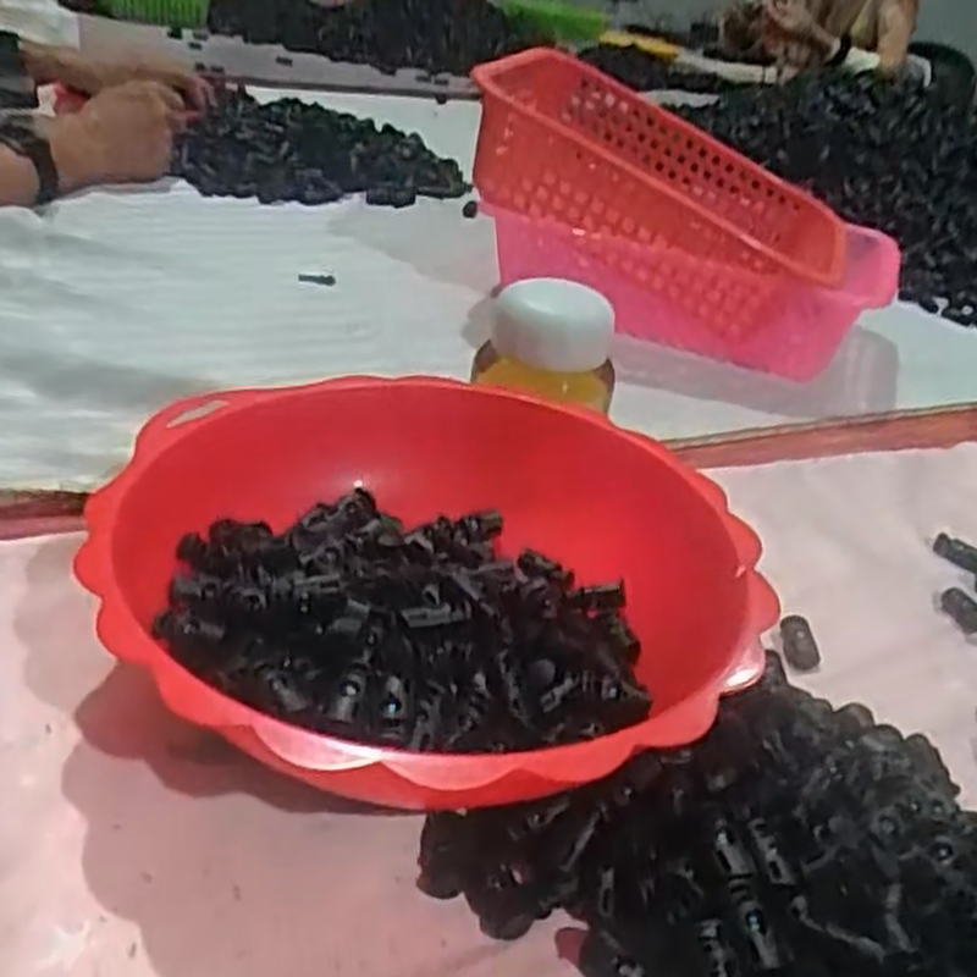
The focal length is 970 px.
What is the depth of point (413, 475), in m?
0.339
